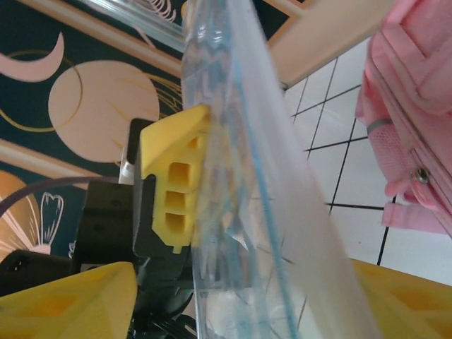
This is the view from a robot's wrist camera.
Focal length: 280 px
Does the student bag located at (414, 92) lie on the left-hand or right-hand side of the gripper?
That's right.
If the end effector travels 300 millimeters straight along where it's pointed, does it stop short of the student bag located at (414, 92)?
no
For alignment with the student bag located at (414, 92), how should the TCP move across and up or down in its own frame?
The gripper should go 153 millimeters right and 30 millimeters up.
